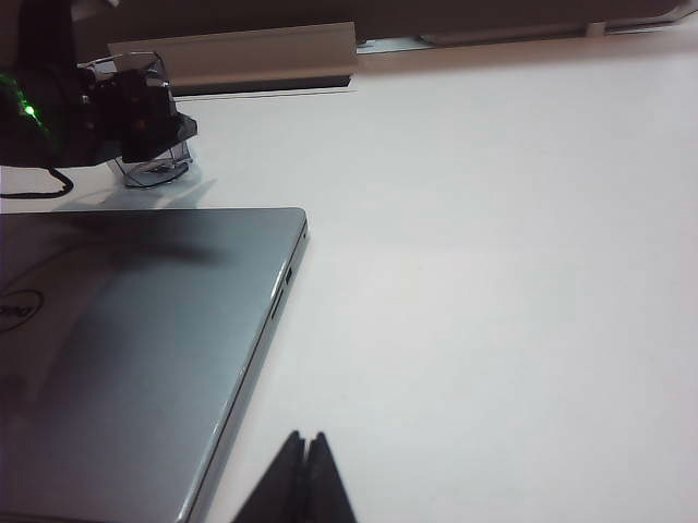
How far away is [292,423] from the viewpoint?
0.784 feet

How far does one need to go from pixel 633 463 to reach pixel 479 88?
459 millimetres

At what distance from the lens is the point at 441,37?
0.70 metres

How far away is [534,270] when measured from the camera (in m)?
0.31

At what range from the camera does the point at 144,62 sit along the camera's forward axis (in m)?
0.42

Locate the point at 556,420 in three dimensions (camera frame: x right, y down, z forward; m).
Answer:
(0.091, 0.072, 0.225)

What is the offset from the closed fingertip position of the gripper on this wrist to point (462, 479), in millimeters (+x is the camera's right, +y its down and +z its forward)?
(54, 55, 112)

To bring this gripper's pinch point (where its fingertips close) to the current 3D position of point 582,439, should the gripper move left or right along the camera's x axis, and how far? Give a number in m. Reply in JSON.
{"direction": "right", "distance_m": 0.108}

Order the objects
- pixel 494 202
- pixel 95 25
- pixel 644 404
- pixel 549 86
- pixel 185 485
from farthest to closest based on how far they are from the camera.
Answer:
pixel 95 25, pixel 549 86, pixel 494 202, pixel 644 404, pixel 185 485

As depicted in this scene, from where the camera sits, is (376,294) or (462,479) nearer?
(462,479)

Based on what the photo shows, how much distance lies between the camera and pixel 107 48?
2.525 feet

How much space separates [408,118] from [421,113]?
16mm

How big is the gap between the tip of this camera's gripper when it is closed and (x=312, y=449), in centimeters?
14.0

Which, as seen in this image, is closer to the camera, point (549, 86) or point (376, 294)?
point (376, 294)

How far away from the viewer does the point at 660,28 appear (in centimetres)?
67.3

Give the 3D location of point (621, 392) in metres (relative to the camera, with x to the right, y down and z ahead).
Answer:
(0.124, 0.062, 0.233)

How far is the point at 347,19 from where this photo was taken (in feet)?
2.27

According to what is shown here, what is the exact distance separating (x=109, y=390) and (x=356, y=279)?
0.499 feet

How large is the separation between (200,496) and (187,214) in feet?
0.73

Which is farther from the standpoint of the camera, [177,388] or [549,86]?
[549,86]

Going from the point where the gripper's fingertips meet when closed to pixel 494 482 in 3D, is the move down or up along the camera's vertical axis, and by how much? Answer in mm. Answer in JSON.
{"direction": "down", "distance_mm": 55}

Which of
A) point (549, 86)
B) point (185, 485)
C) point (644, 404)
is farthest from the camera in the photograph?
point (549, 86)

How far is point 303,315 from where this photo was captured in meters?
0.30

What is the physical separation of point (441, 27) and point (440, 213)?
0.43 m

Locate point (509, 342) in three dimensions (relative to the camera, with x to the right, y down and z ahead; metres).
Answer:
(0.082, 0.044, 0.264)

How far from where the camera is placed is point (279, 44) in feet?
2.28

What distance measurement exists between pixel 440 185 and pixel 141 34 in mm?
588
